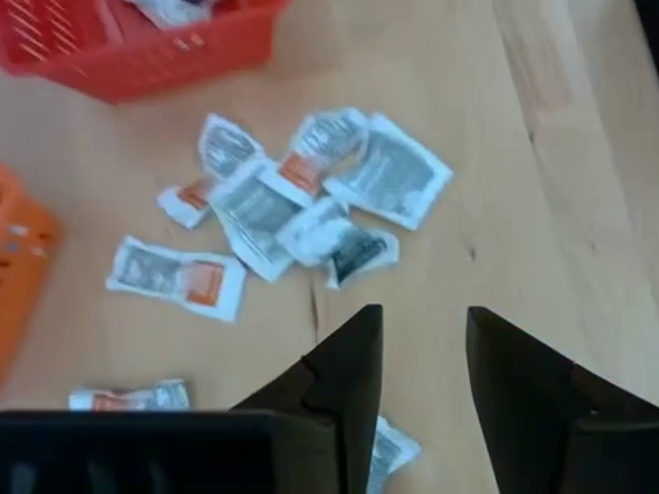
What would the white sachet at column 191, row 279 measure tip to tip in centimetres? Answer in JSON.
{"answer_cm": 6.3}
Not the length, the width: how wide is the white sachet at column 191, row 279 in centimetres? Answer in JSON.
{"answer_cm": 2.4}
how far apart the red basket at column 105, row 33 and the white sachet at column 191, row 279
[centimetres] Answer in JSON.
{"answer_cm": 14.1}
